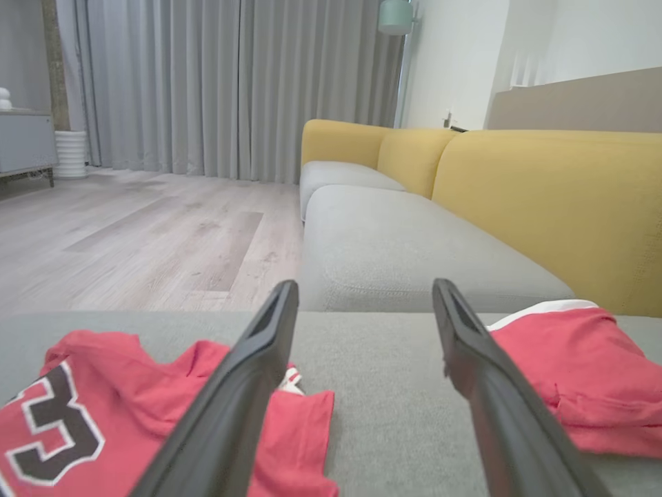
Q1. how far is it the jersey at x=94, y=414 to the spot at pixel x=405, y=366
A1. Approximately 0.23 m

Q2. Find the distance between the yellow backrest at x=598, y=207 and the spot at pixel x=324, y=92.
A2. Approximately 3.12 m

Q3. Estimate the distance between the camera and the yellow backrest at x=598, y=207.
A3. Approximately 0.69 m

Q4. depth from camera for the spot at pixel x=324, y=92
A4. Approximately 3.38 m

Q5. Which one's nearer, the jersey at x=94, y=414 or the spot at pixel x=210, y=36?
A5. The jersey at x=94, y=414

